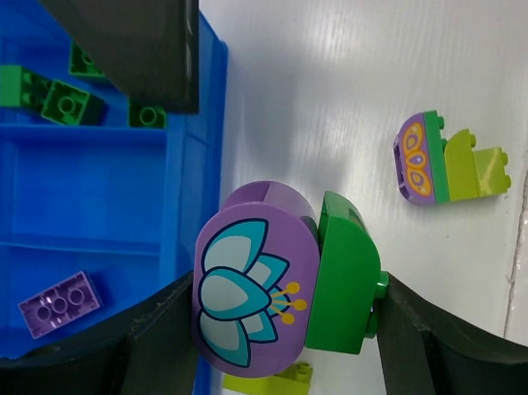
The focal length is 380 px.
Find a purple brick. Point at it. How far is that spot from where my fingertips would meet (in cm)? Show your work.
Where the fingertips would meet: pixel (289, 279), depth: about 14.9 cm
Purple brick: pixel (69, 299), depth: about 29.5 cm
Forward = object depth - fingertip depth = 29.5 - 14.9 = 14.6 cm
Right of the fingertips: about -18.0 cm
Down from the fingertips: about 3.5 cm
Straight-line distance = sqrt(forward^2 + right^2 + down^2) = sqrt(14.6^2 + (-18.0)^2 + 3.5^2) = 23.4 cm
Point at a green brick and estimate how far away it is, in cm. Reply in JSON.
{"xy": [72, 106], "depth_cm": 30.1}
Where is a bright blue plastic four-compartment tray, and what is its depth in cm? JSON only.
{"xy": [110, 201], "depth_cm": 31.4}
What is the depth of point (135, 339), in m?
0.084
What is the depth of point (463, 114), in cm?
28.4
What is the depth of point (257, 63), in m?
0.301
